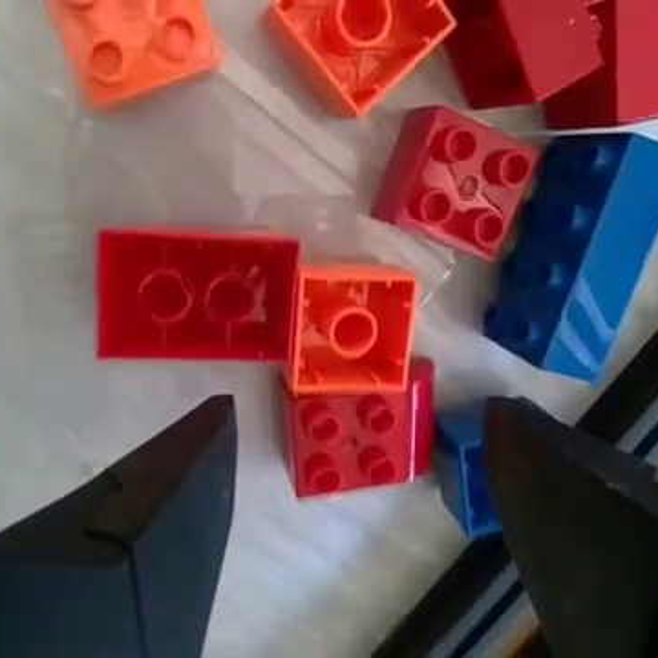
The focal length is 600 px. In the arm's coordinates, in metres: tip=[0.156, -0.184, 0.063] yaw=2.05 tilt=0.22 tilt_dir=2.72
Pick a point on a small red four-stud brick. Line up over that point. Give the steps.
Small red four-stud brick: at (357, 430)
Spot straight below the gripper: (308, 360)
Offset right in the image ~ 0.014 m
Offset up in the image ~ -0.022 m
Image right, in the arm's axes = (cos(yaw), sin(yaw)) = (cos(2.05), sin(2.05)) = (-0.461, 0.887)
Image up, in the arm's axes = (-sin(yaw), cos(yaw)) = (-0.887, -0.461)
Move = offset right * image right + offset up * image up = 0.014 * (-0.461, 0.887) + (-0.022) * (-0.887, -0.461) = (0.013, 0.023) m
Goal = tip + move = (0.156, -0.184) + (0.013, 0.023) = (0.169, -0.161) m
Length of the move = sqrt(0.013**2 + 0.023**2) = 0.026 m
Already lined up (within 0.02 m)? 0.026 >= 0.02, so no
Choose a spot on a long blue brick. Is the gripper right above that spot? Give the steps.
Long blue brick: at (583, 247)
Spot straight below the gripper: (308, 360)
Offset right in the image ~ 0.071 m
Offset up in the image ~ 0.028 m
Image right, in the arm's axes = (cos(yaw), sin(yaw)) = (cos(2.05), sin(2.05)) = (-0.461, 0.887)
Image up, in the arm's axes = (-sin(yaw), cos(yaw)) = (-0.887, -0.461)
Move = offset right * image right + offset up * image up = 0.071 * (-0.461, 0.887) + 0.028 * (-0.887, -0.461) = (-0.058, 0.050) m
Goal = tip + move = (0.156, -0.184) + (-0.058, 0.050) = (0.098, -0.134) m
Length of the move = sqrt((-0.058)**2 + 0.050**2) = 0.077 m
Lined up (within 0.02 m)? 0.077 >= 0.02, so no
